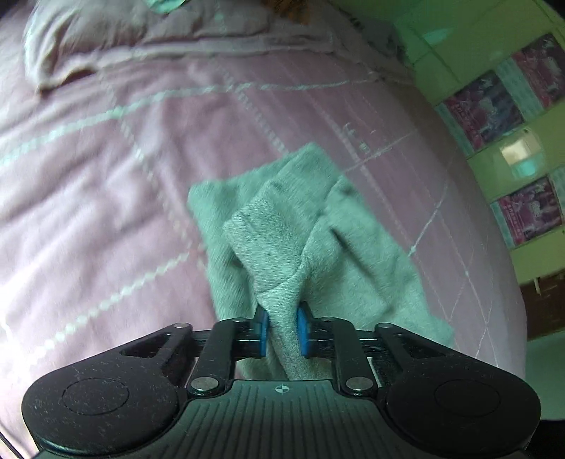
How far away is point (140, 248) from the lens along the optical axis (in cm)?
15.5

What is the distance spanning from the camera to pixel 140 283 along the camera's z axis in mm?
145

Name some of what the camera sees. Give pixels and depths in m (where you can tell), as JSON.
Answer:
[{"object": "grey-green pants", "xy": [283, 233]}, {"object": "pink bedspread", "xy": [106, 177], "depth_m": 0.158}]

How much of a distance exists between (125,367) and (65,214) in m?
0.133

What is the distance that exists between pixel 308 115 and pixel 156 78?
19.3 centimetres

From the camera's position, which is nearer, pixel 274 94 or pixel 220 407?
pixel 220 407

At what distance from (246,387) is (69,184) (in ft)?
0.590

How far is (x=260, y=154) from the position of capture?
241 millimetres

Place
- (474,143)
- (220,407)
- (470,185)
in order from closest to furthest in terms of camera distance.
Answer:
(220,407)
(470,185)
(474,143)

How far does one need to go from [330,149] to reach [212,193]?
0.614ft

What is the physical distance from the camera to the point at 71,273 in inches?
4.74

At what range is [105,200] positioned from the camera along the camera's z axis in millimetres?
152

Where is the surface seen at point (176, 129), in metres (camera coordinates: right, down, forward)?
(-0.091, -0.100, 0.200)

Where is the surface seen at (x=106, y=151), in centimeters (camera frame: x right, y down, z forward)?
(-13.6, -7.3, 16.3)

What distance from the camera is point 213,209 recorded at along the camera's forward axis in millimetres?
179

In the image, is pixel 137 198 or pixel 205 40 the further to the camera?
pixel 205 40

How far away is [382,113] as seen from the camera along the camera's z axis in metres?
0.466

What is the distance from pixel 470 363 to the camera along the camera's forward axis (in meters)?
0.060
